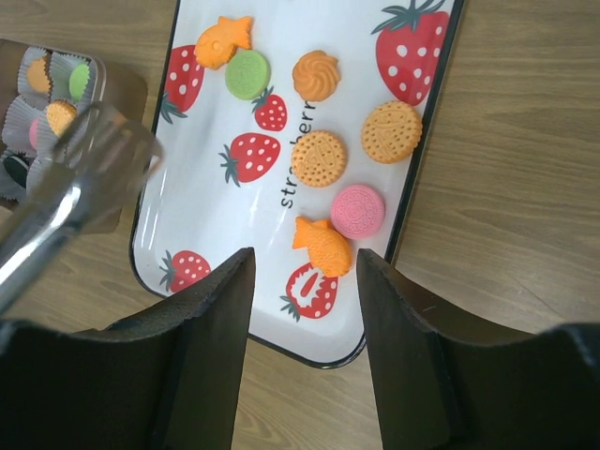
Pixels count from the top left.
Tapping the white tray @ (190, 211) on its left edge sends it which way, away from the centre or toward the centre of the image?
toward the centre
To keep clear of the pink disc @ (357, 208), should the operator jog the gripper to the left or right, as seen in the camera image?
left
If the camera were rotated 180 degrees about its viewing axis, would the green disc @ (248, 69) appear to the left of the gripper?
no
